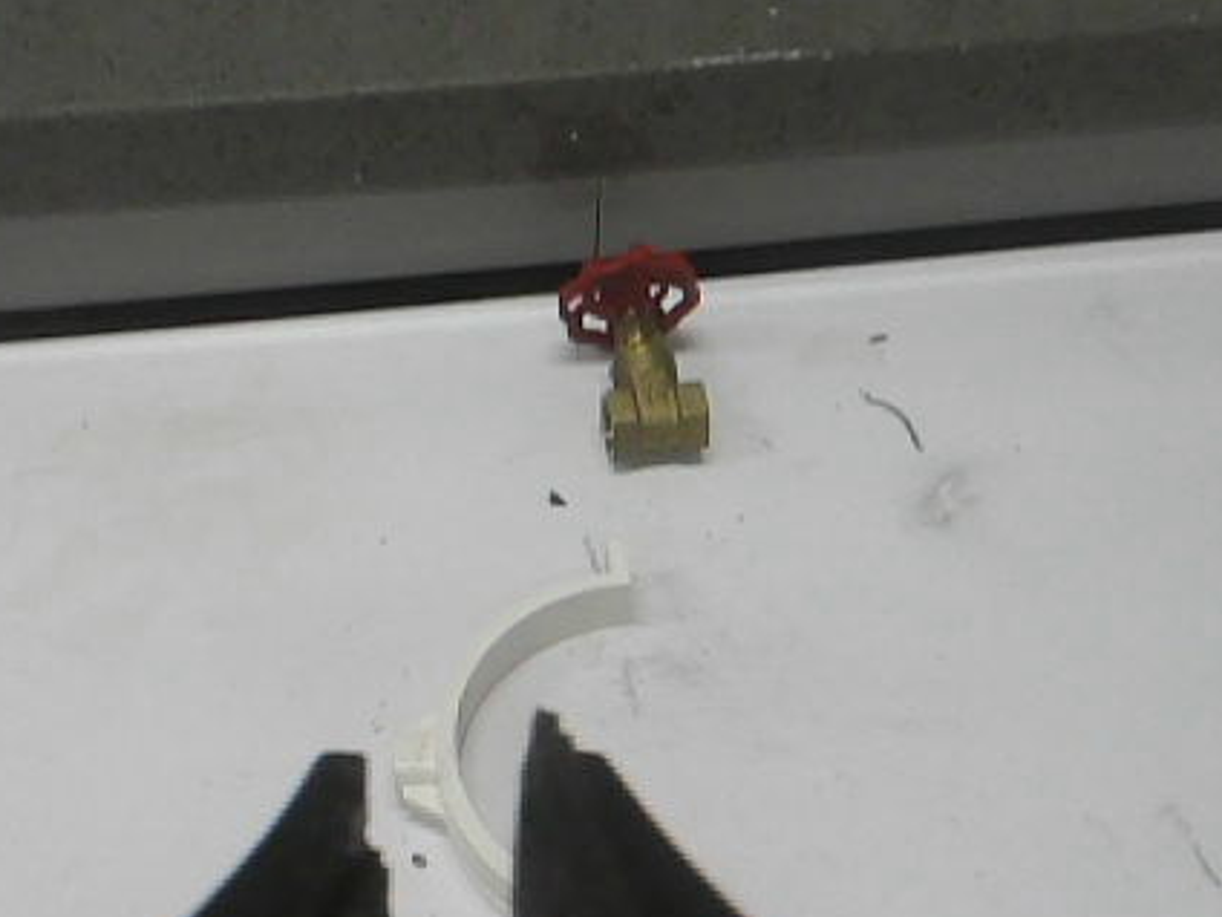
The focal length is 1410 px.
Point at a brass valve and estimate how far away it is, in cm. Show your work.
Position in the image: (635, 295)
Endpoints: (626, 255), (642, 462)
Apparent size = sqrt((642 - 626)^2 + (462 - 255)^2) = 208 px
Real size: about 7.3 cm
Distance = focal length * real size / apparent size = 1410 * 7.3 / 208 = 49.5 cm
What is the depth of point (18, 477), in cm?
49.0
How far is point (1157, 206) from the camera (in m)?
0.562
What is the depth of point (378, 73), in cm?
49.1
